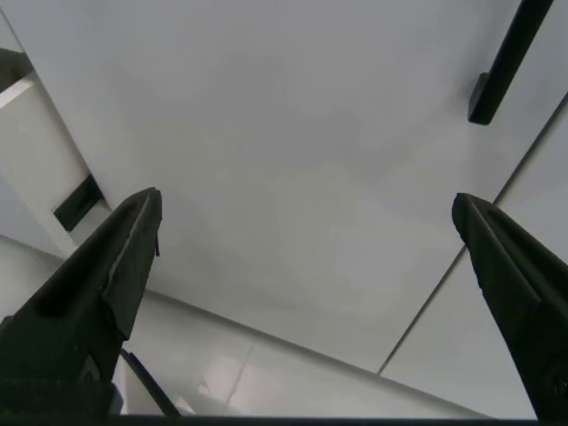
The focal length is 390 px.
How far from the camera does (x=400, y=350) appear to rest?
1.657 ft

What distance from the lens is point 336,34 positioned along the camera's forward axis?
0.222 metres

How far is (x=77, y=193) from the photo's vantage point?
464mm

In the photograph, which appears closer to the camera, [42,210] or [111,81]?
[111,81]

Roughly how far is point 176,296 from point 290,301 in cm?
24.8

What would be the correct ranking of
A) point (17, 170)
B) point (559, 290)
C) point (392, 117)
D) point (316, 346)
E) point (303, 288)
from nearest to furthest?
1. point (559, 290)
2. point (392, 117)
3. point (17, 170)
4. point (303, 288)
5. point (316, 346)

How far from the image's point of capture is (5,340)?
6.8cm

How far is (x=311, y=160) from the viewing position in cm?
30.4

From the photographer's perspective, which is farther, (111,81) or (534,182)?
(111,81)

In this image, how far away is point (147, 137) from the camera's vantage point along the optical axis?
0.353 meters

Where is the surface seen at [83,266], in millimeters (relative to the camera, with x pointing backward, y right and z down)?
(-87, -45, 12)

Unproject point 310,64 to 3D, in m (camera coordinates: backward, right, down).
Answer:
(-0.241, 0.016, -0.092)

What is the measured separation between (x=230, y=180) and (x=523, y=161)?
231 mm

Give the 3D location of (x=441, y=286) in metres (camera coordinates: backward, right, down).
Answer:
(-0.376, 0.151, 0.071)

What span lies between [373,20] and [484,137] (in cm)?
10.1

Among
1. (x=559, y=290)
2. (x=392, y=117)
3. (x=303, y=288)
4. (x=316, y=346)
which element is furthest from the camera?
(x=316, y=346)

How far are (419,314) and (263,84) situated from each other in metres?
0.302

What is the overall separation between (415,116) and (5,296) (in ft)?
2.879

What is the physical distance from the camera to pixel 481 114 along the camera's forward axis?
8.39 inches

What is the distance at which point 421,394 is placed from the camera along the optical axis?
654 millimetres

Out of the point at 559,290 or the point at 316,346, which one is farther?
the point at 316,346

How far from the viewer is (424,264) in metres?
0.357

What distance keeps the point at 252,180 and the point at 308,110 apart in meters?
0.100
